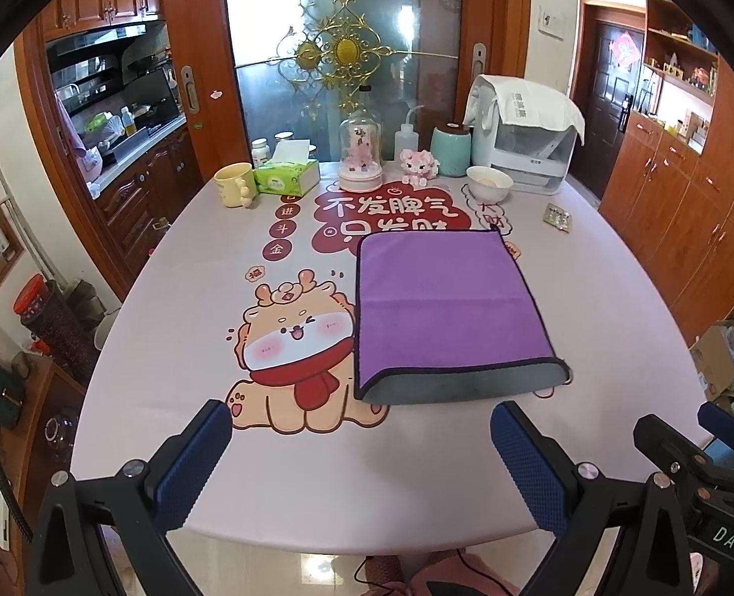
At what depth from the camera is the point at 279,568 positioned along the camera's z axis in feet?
2.262

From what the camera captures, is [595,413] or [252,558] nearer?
[595,413]

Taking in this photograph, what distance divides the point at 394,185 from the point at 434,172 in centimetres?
11.4

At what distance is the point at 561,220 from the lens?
25.19 inches

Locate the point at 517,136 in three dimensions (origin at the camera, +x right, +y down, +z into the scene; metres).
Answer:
(0.370, -0.400, 0.619)

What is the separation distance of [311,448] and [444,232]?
45.3 centimetres

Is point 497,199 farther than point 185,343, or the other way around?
point 497,199

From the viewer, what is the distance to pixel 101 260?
3.286 feet

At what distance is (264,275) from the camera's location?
1.673 ft

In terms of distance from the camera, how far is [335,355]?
404 mm

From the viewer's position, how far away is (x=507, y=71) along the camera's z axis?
0.615m

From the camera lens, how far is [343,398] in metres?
0.362

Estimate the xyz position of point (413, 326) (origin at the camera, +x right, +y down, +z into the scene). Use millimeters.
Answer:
(66, 40, 431)

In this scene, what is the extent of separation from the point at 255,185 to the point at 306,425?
23.70 inches

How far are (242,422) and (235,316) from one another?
176mm

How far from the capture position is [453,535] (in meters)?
0.247

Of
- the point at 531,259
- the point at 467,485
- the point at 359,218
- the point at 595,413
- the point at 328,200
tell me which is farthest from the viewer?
the point at 328,200

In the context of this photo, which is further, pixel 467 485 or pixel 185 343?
pixel 185 343

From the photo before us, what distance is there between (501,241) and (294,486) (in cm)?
55.0

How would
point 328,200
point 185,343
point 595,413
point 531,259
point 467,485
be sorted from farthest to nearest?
point 328,200
point 531,259
point 185,343
point 595,413
point 467,485

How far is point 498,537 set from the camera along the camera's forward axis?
0.802ft

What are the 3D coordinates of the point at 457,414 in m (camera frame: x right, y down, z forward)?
(0.111, 0.140, 0.346)

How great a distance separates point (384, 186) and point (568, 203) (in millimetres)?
536
